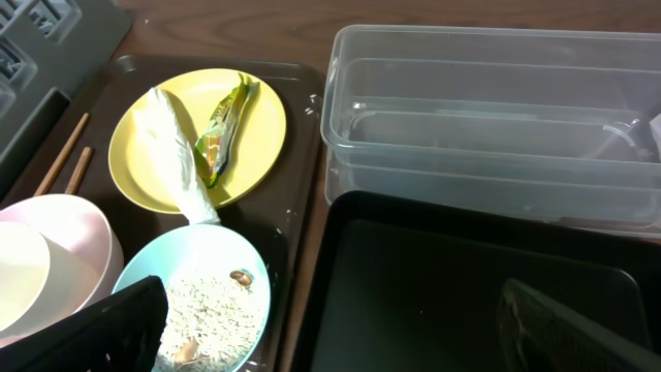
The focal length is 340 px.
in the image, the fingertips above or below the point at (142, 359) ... above
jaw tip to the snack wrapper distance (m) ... 0.283
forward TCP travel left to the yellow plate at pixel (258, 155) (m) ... 0.252
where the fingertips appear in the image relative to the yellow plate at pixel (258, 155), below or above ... below
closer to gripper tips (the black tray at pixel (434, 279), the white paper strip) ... black tray
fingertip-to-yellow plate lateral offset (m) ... 0.072 to the left
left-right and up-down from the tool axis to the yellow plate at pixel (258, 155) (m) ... 0.072 to the left / 0.044 down
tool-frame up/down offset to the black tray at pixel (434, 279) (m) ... 0.120 down
